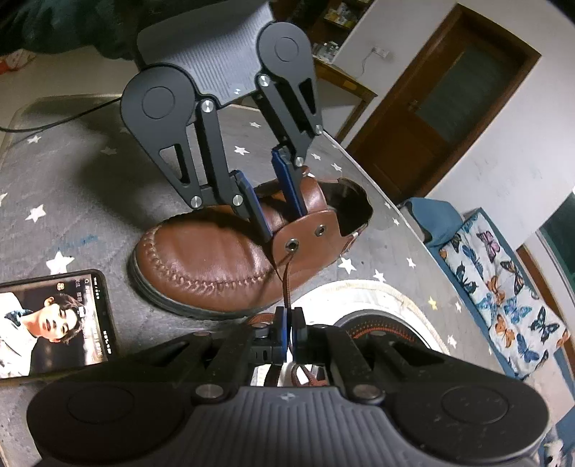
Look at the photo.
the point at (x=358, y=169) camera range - 24 inches.
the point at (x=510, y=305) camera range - 49 inches.
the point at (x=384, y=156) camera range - 93 inches.
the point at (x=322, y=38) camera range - 98 inches.
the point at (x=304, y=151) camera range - 7 inches.
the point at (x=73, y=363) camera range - 5 inches.
